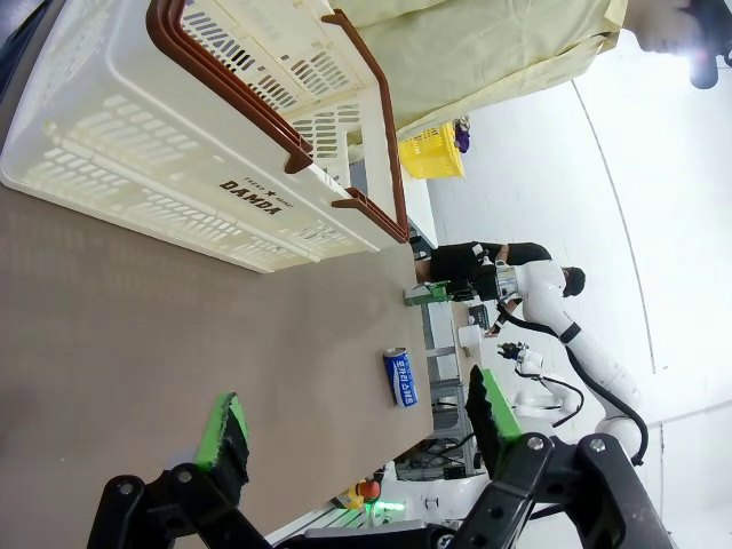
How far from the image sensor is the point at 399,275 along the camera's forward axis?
1.134 metres

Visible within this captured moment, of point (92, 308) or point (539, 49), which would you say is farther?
point (539, 49)

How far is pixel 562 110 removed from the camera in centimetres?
433.2

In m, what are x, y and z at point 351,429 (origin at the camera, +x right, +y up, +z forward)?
(-0.025, -0.262, 0.701)

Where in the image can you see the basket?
[173, 160]

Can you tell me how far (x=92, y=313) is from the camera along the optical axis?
300 mm

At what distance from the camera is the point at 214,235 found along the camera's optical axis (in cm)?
39.4

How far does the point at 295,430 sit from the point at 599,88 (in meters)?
5.310

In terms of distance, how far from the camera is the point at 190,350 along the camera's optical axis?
1.325 ft

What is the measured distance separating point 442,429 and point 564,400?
3.009 feet

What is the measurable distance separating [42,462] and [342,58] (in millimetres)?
541

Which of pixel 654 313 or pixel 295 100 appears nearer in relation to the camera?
pixel 295 100

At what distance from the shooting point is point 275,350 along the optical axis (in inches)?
21.43

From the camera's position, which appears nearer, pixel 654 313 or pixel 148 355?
pixel 148 355

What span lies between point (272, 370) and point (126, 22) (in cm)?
44.8

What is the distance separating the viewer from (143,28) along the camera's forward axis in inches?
5.90

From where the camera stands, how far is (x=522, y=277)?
1.015 meters

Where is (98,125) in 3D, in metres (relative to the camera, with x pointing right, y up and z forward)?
(-0.162, 0.095, 0.203)
